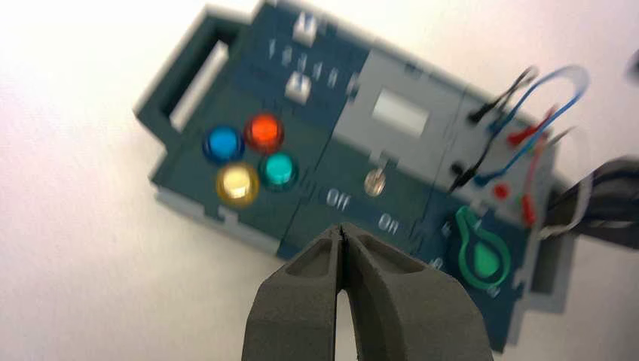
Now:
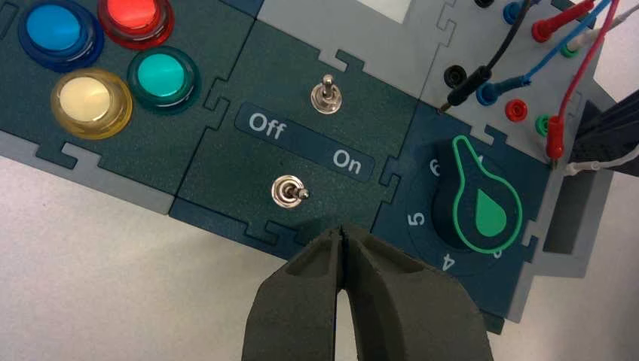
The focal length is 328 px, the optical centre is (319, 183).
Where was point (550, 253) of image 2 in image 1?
[536, 293]
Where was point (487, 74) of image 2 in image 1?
[478, 168]
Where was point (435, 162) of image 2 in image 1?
[447, 225]
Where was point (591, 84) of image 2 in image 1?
[551, 176]
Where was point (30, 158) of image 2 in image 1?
[200, 215]
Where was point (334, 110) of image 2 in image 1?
[380, 189]
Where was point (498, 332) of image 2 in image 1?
[500, 349]
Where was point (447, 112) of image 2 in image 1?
[454, 191]
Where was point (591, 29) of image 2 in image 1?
[545, 139]
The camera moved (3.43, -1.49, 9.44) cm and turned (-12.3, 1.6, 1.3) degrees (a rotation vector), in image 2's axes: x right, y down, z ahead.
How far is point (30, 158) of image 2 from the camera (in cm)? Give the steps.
In image 1: (200, 215)
Lens distortion: small
Corrected for the turn = (200, 215) rotated by (12.3, -1.6, -1.3) degrees = (189, 147)
Shift in x = 189 - 30 = 159 px
Pixels from centre = 189 - 319 = -130 px
Depth = (focal length * move right - pixels from centre * move ahead) / shift = (328 * 3.43 - (-130) * 9.44) / 159 = (1125.04 - (-1227.2)) / 159 = 2352.24 / 159 = 14.8 cm
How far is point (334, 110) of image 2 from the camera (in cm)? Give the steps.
In image 1: (380, 189)
Lens distortion: small
Corrected for the turn = (380, 189) rotated by (12.3, -1.6, -1.3) degrees = (371, 117)
Shift in x = 371 - 334 = 37 px
Pixels from centre = 371 - 319 = 52 px
Depth = (focal length * move right - pixels from centre * move ahead) / shift = (328 * 3.43 - 52 * 9.44) / 37 = (1125.04 - 490.88) / 37 = 634.16 / 37 = 17.1 cm
